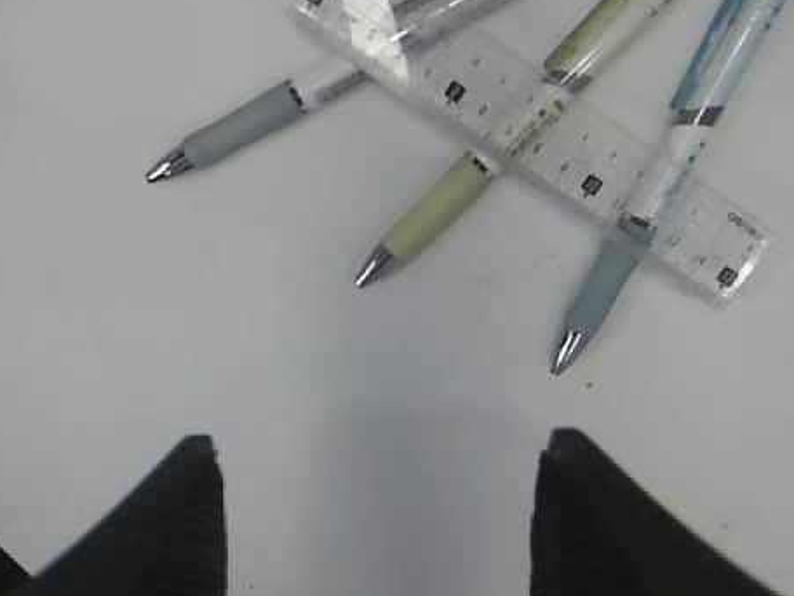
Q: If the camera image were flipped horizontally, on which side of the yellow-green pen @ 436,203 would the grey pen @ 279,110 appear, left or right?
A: right
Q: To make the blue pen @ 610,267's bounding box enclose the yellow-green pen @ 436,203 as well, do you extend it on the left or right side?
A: left
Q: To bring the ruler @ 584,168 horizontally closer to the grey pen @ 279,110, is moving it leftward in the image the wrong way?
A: no
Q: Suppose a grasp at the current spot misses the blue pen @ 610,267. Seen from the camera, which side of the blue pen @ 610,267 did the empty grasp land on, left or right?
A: left
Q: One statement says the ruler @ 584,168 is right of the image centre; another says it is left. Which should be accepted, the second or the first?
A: the first
